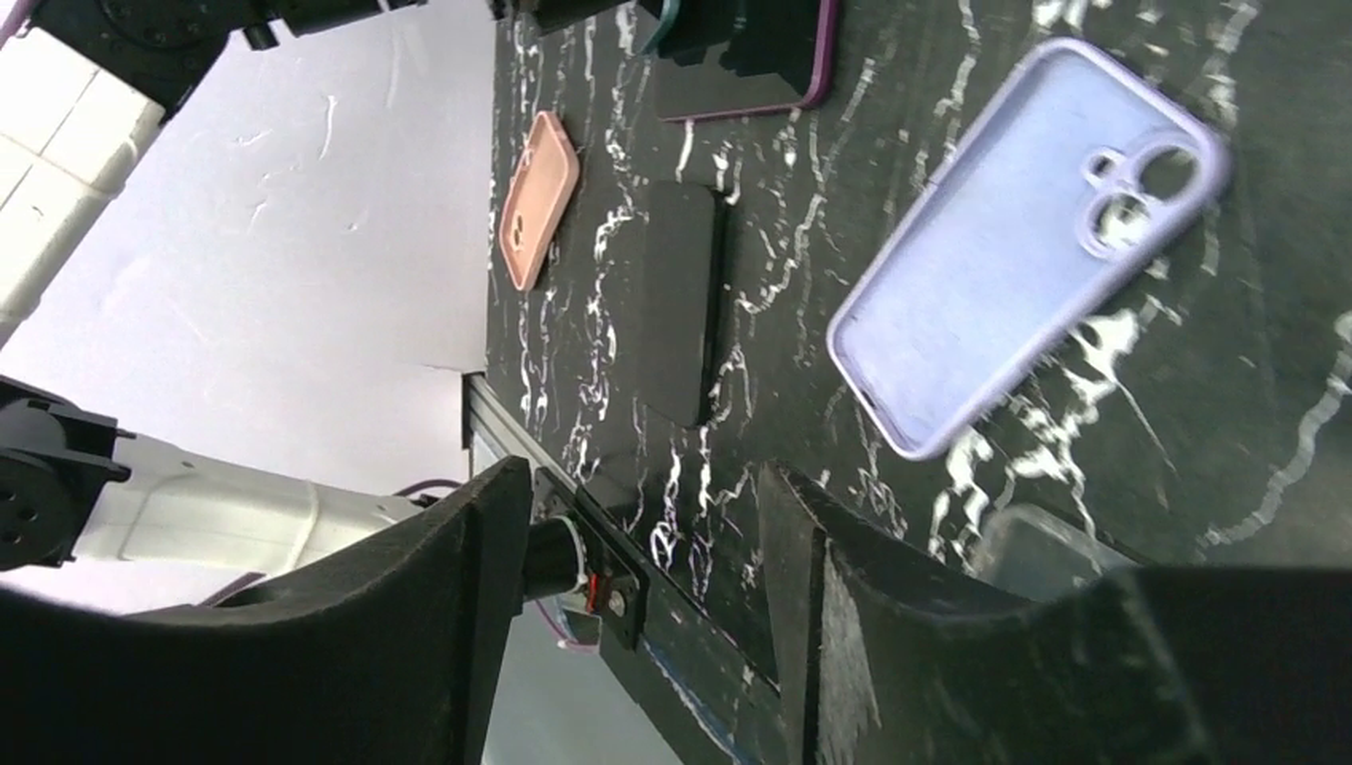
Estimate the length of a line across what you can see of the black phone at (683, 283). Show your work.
Physical size ~ 14.7 cm
Opposite edges: (674, 422), (691, 183)
Size in pixels = sqrt((691 - 674)**2 + (422 - 183)**2) = 240 px
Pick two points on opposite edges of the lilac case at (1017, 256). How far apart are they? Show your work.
Physical size ~ 7.6 cm
Opposite edges: (931, 178), (1083, 316)
Size in pixels = sqrt((1083 - 931)**2 + (316 - 178)**2) = 205 px
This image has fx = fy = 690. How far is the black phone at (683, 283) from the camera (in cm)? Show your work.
Depth = focal length * physical size / size in pixels = 690 * 14.7 / 240 = 42.3 cm
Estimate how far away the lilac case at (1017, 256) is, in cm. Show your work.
Depth = focal length * physical size / size in pixels = 690 * 7.6 / 205 = 25.6 cm
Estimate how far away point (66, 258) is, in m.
0.319
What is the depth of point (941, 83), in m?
0.270
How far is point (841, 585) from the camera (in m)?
0.079
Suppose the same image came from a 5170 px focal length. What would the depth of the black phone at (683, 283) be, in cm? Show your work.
Depth = focal length * physical size / size in pixels = 5170 * 14.7 / 240 = 316.7 cm
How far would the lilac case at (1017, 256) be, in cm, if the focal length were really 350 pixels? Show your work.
Depth = focal length * physical size / size in pixels = 350 * 7.6 / 205 = 13.0 cm
